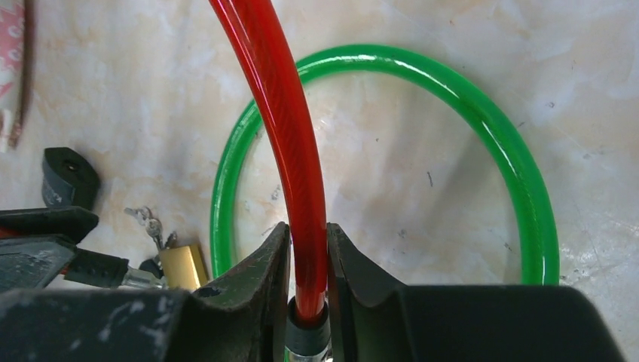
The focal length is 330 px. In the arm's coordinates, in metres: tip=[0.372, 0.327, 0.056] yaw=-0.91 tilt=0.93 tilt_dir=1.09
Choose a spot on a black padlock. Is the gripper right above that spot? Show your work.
Black padlock: at (71, 180)
Going straight down, the gripper lands at: (342, 217)
Error right in the image ≈ -0.240 m
Error up in the image ≈ 0.014 m
Image right, in the arm's axes = (cos(yaw), sin(yaw)) = (cos(-0.91), sin(-0.91)) = (0.614, -0.790)
Image up, in the arm's axes = (-sin(yaw), cos(yaw)) = (0.790, 0.614)
Move = error right × image right + error up × image up = -0.240 × (0.614, -0.790) + 0.014 × (0.790, 0.614) = (-0.136, 0.198) m
Goal = tip + move = (0.372, 0.327) + (-0.136, 0.198) = (0.236, 0.525) m
Distance to move = √((-0.136)² + 0.198²) = 0.240 m
Lined up (within 0.02 m)? 0.240 ≥ 0.02, so no
